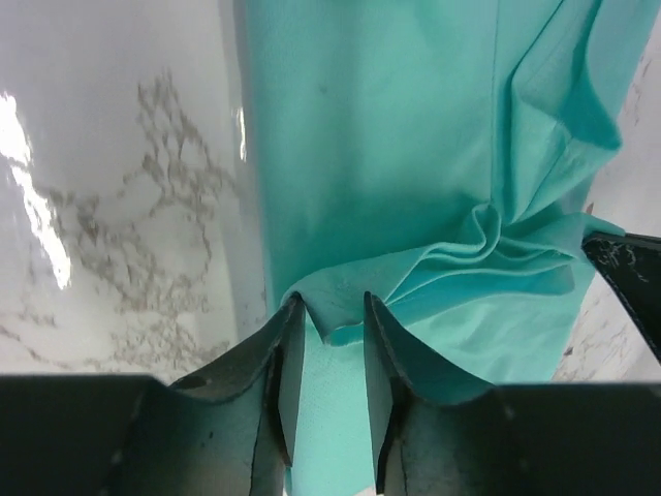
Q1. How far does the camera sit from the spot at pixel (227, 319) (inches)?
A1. 7.2 in

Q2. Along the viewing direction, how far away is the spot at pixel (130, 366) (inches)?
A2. 6.7 in

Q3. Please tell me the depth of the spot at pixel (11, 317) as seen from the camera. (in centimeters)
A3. 13.9 cm

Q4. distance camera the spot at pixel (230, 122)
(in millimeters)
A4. 142 mm

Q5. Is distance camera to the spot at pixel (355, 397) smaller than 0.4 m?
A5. Yes

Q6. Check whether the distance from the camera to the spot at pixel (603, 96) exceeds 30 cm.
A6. No

